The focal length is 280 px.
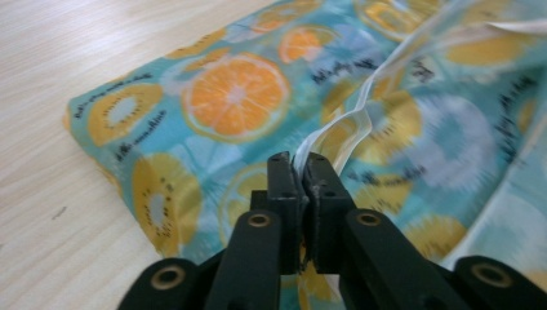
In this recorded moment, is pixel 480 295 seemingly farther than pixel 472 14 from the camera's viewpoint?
No

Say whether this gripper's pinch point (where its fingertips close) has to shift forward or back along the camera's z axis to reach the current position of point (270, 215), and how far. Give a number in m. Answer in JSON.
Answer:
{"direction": "back", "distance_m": 0.041}

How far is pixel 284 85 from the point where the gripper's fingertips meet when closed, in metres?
0.049

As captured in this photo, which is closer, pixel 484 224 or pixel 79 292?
pixel 484 224

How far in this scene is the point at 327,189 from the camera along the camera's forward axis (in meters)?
0.081

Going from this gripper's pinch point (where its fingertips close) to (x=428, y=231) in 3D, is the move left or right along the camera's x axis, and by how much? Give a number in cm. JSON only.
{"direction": "right", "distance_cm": 4.4}

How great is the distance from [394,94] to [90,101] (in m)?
0.163

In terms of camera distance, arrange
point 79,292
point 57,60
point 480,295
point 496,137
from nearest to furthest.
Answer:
1. point 480,295
2. point 496,137
3. point 79,292
4. point 57,60

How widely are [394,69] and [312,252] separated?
0.107 m

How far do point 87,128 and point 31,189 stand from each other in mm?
61

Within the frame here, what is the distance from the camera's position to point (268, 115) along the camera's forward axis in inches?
5.19

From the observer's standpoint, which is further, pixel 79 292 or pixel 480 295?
pixel 79 292

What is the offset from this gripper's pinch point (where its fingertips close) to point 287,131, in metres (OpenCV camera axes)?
(-0.004, -0.018, 0.013)

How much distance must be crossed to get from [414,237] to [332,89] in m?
0.074

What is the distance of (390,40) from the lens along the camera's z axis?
149 millimetres

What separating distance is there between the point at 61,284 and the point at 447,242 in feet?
0.606

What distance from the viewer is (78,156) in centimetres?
17.7

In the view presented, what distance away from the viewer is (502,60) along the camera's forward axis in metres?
0.133

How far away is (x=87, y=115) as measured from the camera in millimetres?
151

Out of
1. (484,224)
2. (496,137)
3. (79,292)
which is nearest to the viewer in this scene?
(484,224)

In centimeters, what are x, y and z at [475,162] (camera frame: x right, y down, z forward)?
(7.8, 0.3, 10.8)

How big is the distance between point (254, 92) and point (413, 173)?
0.261 feet

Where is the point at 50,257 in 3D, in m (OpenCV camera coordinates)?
(-0.123, 0.056, 0.153)

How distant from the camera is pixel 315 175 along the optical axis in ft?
0.292

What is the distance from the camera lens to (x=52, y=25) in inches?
8.71

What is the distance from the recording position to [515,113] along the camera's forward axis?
13.2cm

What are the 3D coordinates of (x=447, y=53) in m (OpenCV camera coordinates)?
(0.085, -0.050, 0.136)
